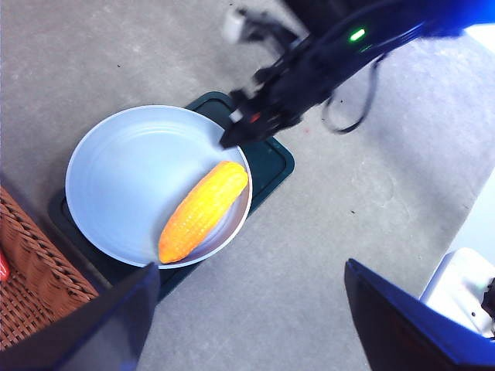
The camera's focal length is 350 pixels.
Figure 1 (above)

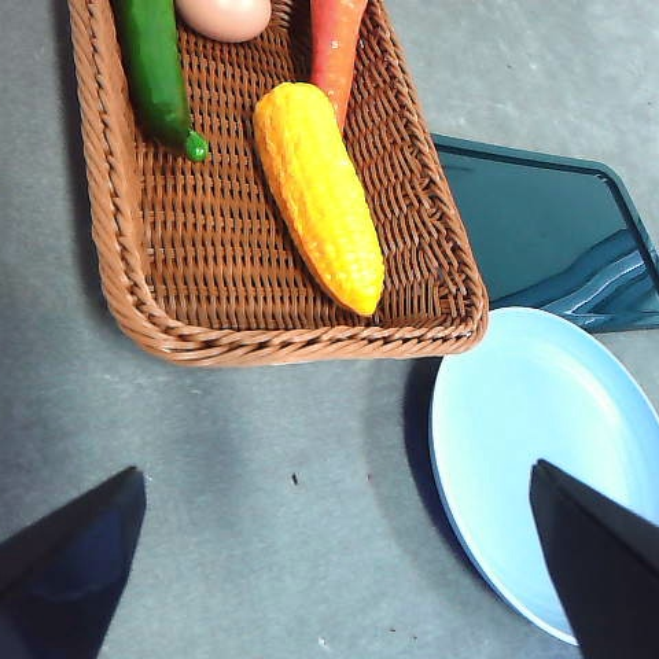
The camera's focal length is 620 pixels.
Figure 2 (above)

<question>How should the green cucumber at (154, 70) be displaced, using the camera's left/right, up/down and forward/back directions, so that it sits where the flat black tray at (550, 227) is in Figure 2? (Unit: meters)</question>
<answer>0.267 m to the right; 0.052 m down; 0.179 m forward</answer>
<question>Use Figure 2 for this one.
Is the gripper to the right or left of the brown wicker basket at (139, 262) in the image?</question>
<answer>right</answer>
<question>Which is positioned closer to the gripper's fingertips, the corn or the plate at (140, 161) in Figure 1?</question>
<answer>the corn</answer>
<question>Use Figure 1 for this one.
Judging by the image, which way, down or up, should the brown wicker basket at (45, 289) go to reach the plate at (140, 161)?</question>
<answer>up</answer>
